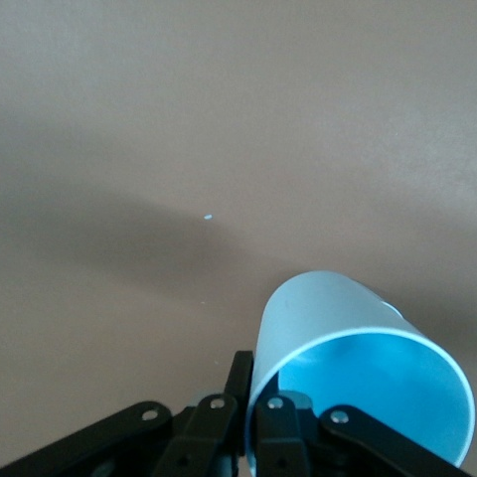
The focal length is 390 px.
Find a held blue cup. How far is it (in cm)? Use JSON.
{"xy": [356, 388], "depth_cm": 18.5}
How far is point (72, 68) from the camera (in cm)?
33.1
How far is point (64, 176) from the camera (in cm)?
35.3
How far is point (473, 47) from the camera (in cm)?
34.9
